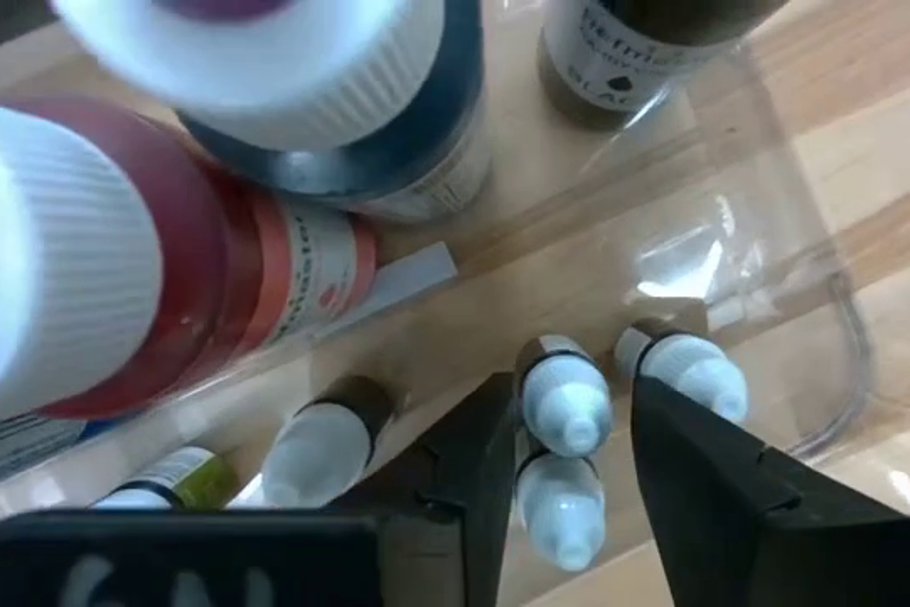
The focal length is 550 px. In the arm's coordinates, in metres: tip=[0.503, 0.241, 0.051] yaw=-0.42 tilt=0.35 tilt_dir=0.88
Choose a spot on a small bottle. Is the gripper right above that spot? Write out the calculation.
Small bottle: at (565, 395)
Where the gripper would land: (583, 403)
Gap right in the image ≈ -0.005 m
Gap up in the image ≈ 0.003 m
Image right, in the arm's axes = (cos(yaw), sin(yaw)) = (cos(-0.42), sin(-0.42)) = (0.913, -0.408)
Image up, in the arm's axes = (-sin(yaw), cos(yaw)) = (0.408, 0.913)
Move = gap right × image right + gap up × image up = -0.005 × (0.913, -0.408) + 0.003 × (0.408, 0.913) = (-0.003, 0.005) m
Goal = tip + move = (0.503, 0.241) + (-0.003, 0.005) = (0.500, 0.246) m
Distance to move = √((-0.003)² + 0.005²) = 0.006 m
Lined up (within 0.02 m)? 0.006 < 0.02, so yes
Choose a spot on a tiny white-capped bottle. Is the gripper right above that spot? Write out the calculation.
Tiny white-capped bottle: at (560, 489)
Where the gripper would land: (583, 403)
Gap right in the image ≈ -0.006 m
Gap up in the image ≈ -0.015 m
Image right, in the arm's axes = (cos(yaw), sin(yaw)) = (cos(-0.42), sin(-0.42)) = (0.913, -0.408)
Image up, in the arm's axes = (-sin(yaw), cos(yaw)) = (0.408, 0.913)
Move = gap right × image right + gap up × image up = -0.006 × (0.913, -0.408) + (-0.015) × (0.408, 0.913) = (-0.012, -0.011) m
Goal = tip + move = (0.503, 0.241) + (-0.012, -0.011) = (0.491, 0.230) m
Distance to move = √((-0.012)² + (-0.011)²) = 0.016 m
Lined up (within 0.02 m)? 0.016 < 0.02, so yes
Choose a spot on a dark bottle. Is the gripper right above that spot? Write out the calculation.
Dark bottle: at (624, 48)
Where the gripper would land: (583, 403)
Gap right in the image ≈ 0.002 m
Gap up in the image ≈ 0.059 m
Image right, in the arm's axes = (cos(yaw), sin(yaw)) = (cos(-0.42), sin(-0.42)) = (0.913, -0.408)
Image up, in the arm's axes = (-sin(yaw), cos(yaw)) = (0.408, 0.913)
Move = gap right × image right + gap up × image up = 0.002 × (0.913, -0.408) + 0.059 × (0.408, 0.913) = (0.026, 0.053) m
Goal = tip + move = (0.503, 0.241) + (0.026, 0.053) = (0.529, 0.294) m
Distance to move = √(0.026² + 0.053²) = 0.059 m
Lined up (within 0.02 m)? 0.059 ≥ 0.02, so no
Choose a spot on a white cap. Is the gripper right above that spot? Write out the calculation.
White cap: at (74, 243)
Where the gripper would land: (583, 403)
Gap right in the image ≈ -0.053 m
Gap up in the image ≈ 0.025 m
Image right, in the arm's axes = (cos(yaw), sin(yaw)) = (cos(-0.42), sin(-0.42)) = (0.913, -0.408)
Image up, in the arm's axes = (-sin(yaw), cos(yaw)) = (0.408, 0.913)
Move = gap right × image right + gap up × image up = -0.053 × (0.913, -0.408) + 0.025 × (0.408, 0.913) = (-0.038, 0.044) m
Goal = tip + move = (0.503, 0.241) + (-0.038, 0.044) = (0.465, 0.285) m
Distance to move = √((-0.038)² + 0.044²) = 0.058 m
Lined up (within 0.02 m)? 0.058 ≥ 0.02, so no
